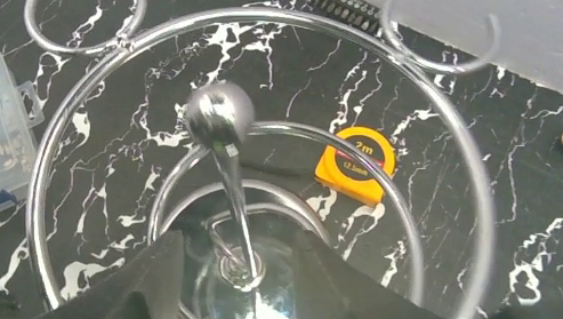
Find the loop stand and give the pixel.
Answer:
(218,112)

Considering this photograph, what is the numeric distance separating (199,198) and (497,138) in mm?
258

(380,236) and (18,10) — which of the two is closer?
(380,236)

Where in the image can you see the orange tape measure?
(352, 162)

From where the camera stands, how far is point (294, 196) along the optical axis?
16.07 inches

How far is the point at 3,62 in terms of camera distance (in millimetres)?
412

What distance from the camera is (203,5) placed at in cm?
48.4

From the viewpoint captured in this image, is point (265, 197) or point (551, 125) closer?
point (265, 197)

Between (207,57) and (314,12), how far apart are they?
0.114 meters

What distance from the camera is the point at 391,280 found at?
0.388 metres

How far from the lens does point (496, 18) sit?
0.428 metres

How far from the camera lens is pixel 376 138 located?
41.3 centimetres

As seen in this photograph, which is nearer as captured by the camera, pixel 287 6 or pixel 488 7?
pixel 488 7

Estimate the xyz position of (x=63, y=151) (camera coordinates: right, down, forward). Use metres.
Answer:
(-0.192, -0.007, 0.420)

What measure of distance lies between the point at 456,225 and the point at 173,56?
289 mm

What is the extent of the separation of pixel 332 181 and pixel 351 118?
0.070 m

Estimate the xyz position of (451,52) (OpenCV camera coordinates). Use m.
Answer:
(0.155, -0.098, 0.472)

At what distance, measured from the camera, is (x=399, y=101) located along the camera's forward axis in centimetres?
45.0

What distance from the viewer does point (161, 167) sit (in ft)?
1.372
